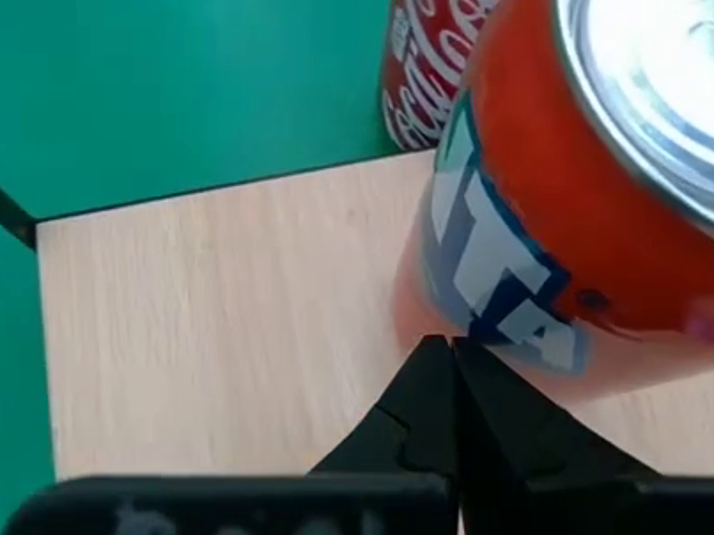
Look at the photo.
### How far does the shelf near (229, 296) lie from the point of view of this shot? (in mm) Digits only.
175

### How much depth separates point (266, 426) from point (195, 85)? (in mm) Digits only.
93

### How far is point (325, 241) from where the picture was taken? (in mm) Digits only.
182

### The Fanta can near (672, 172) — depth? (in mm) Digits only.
75

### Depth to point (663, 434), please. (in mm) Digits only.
165

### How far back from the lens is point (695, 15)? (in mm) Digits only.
80

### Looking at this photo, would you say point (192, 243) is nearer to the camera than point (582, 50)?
Nope.

